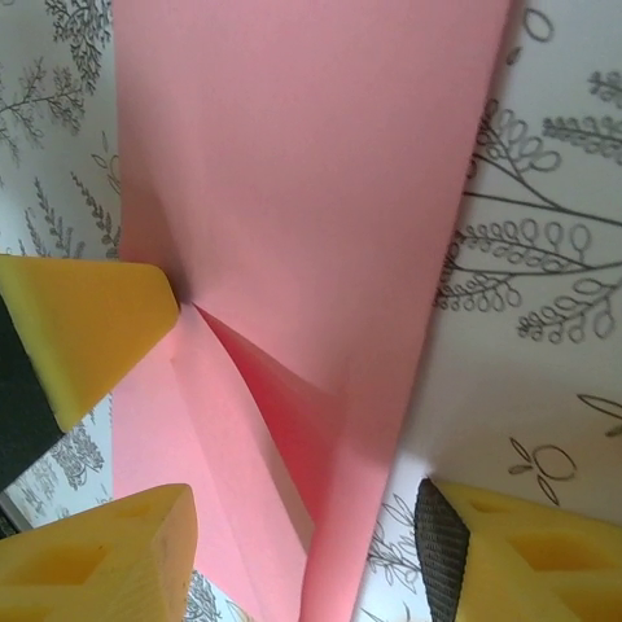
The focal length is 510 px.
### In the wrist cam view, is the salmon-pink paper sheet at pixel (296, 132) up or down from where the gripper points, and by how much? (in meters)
Up: 0.06 m

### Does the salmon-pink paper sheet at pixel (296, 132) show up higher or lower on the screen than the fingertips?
Higher

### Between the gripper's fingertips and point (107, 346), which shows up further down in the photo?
The gripper's fingertips

